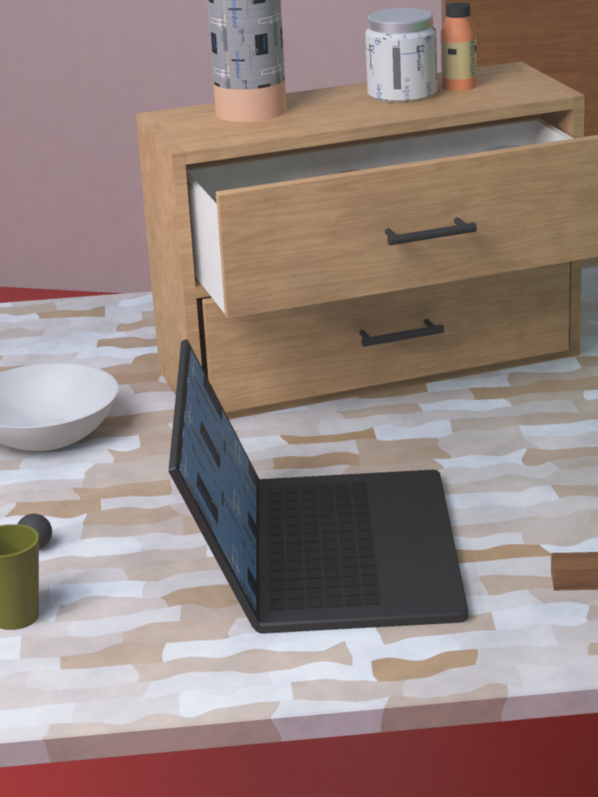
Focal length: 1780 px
- What's the distance to the point at <259, 402> from the camera position?
- 2.20m, roughly.
- Pick the nearer of the laptop at <313, 530> and the bowl at <53, 404>.
- The laptop is in front.
- Is it the case that the jar at <401, 55> lies farther from the camera than the point at <38, 714>? Yes or no?
- Yes.
- quick check: the bottle at <459, 48> or the point at <405, 772> closer to cam?
- Closer: the bottle at <459, 48>
- Does the point at <509, 367> lie beyond 1m of the camera? Yes or no?
- Yes.
- does the point at <539, 27> exceed 5m in distance from the camera
Yes or no?
- No.
- What distance separates the point at <255, 35> from the camera?
- The depth is 2.11m.
- What's the z-distance of the point at <589, 418> from the camera?
- I'd say 2.16m.
